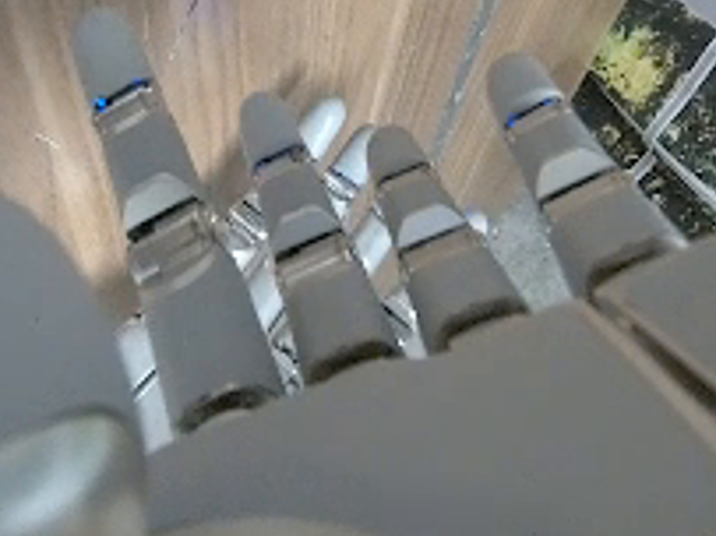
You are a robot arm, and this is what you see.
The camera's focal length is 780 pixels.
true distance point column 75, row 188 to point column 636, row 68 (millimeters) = 586
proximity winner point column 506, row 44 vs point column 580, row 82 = point column 506, row 44
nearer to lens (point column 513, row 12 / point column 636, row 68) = point column 513, row 12
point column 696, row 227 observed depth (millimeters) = 777
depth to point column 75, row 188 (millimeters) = 257
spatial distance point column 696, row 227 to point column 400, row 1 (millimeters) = 517
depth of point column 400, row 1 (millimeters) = 352
